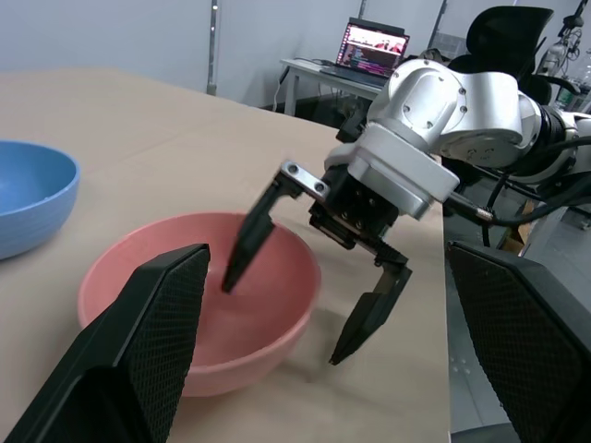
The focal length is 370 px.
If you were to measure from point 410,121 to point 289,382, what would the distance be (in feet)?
0.567

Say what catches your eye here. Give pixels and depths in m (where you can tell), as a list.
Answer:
- blue bowl (28, 208): 0.254 m
- pink bowl (242, 323)
- laptop (374, 47)

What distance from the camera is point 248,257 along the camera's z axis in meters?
0.214

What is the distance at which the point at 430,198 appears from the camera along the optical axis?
17.1 cm

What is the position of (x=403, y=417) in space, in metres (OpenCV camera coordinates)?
(0.064, 0.116, 0.215)

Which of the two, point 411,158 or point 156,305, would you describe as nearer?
point 156,305

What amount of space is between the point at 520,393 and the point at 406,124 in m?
0.170

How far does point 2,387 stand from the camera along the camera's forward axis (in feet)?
0.633

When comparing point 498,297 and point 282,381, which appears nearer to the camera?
point 498,297

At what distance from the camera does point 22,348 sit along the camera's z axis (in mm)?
212

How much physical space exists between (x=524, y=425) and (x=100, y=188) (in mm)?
401

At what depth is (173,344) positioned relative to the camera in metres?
0.074

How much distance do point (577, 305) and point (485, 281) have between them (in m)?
0.019

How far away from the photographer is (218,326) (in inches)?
9.50

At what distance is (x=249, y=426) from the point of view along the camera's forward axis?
195mm

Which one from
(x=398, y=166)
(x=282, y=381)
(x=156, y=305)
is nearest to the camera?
(x=156, y=305)

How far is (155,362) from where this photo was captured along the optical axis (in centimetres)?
6.6

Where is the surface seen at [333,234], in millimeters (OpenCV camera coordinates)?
(25, 8, 240)
